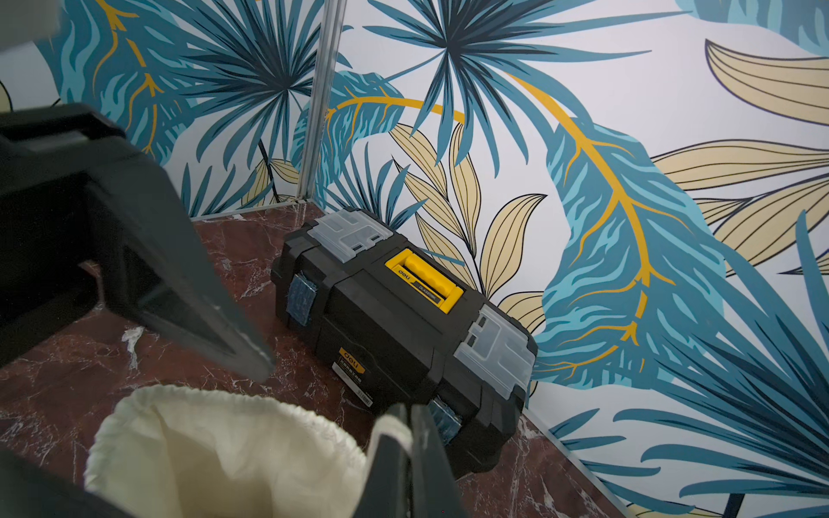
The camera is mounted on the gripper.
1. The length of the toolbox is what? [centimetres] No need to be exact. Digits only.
38
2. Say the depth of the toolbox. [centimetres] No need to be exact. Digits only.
38
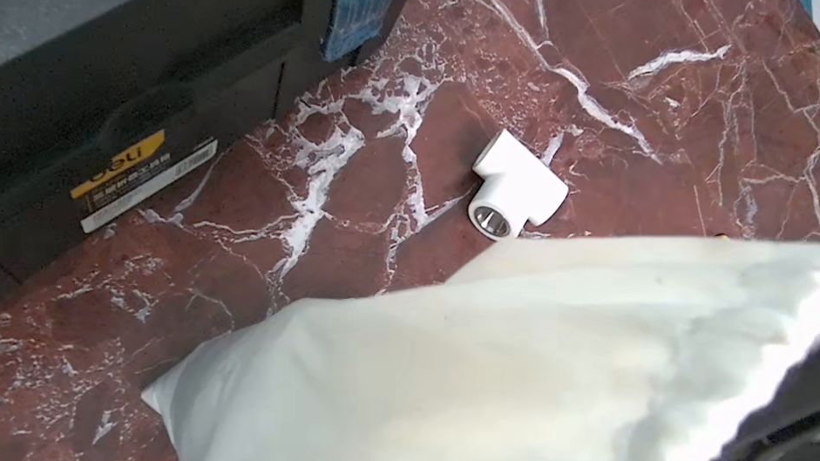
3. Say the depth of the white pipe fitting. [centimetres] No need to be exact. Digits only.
40
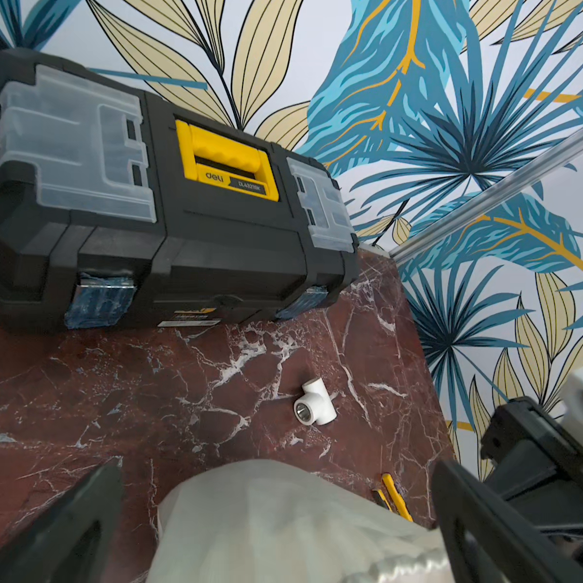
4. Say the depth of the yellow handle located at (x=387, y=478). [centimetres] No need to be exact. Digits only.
56
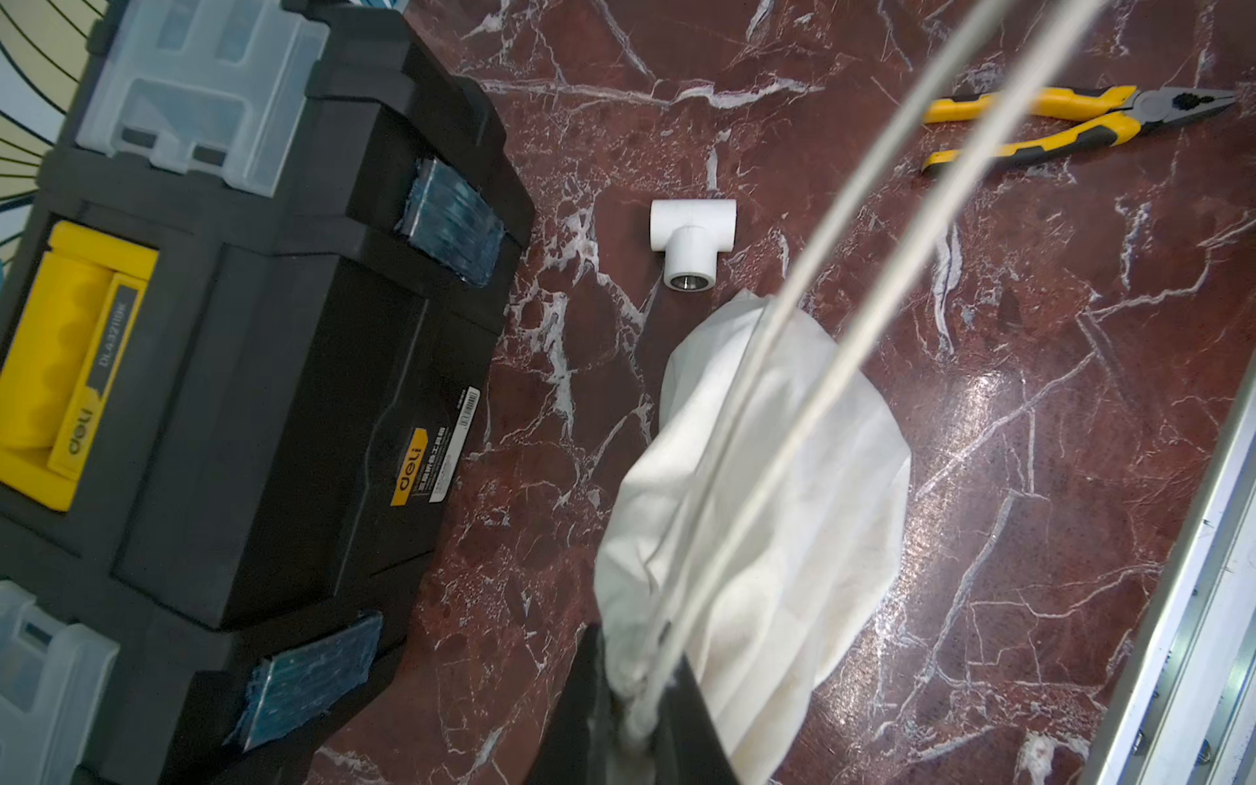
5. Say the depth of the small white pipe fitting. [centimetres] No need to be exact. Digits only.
32
